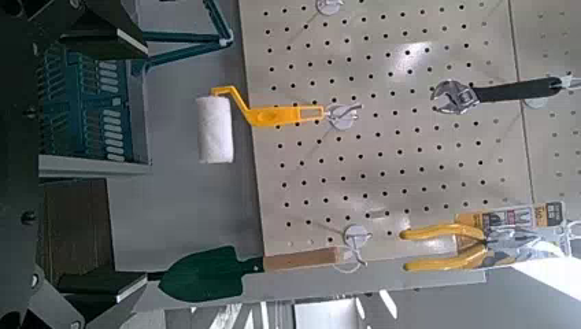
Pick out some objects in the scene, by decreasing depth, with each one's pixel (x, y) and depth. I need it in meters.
- beige pegboard: [404, 163]; 0.433 m
- beige pegboard: [547, 43]; 0.430 m
- white hook: [355, 236]; 0.430 m
- white hook: [340, 117]; 0.428 m
- yellow paint roller: [214, 125]; 0.354 m
- yellow handled pliers: [470, 258]; 0.342 m

